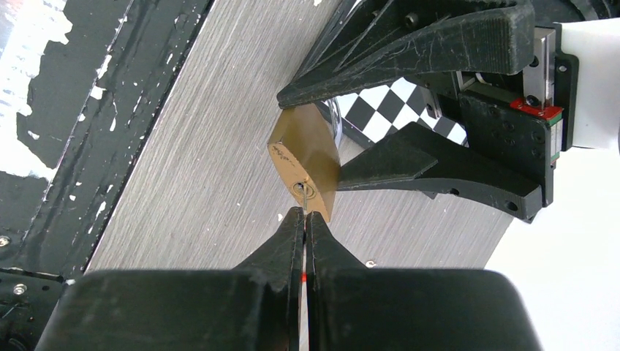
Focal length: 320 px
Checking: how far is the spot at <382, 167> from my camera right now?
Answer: About 21.2 cm.
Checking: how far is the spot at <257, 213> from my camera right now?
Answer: About 42.7 cm.
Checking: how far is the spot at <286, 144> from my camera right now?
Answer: About 16.1 cm.
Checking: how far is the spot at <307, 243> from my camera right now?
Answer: About 9.8 cm.
